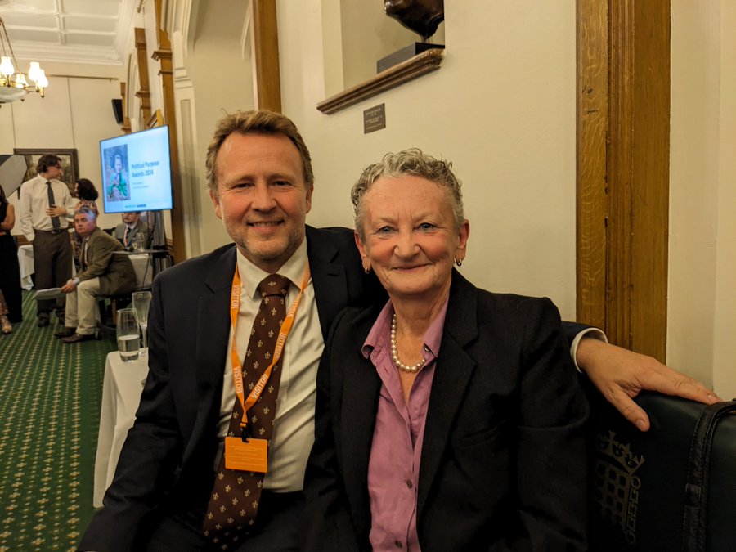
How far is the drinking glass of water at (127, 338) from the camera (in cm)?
229.1
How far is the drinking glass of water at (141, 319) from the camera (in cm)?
253.1
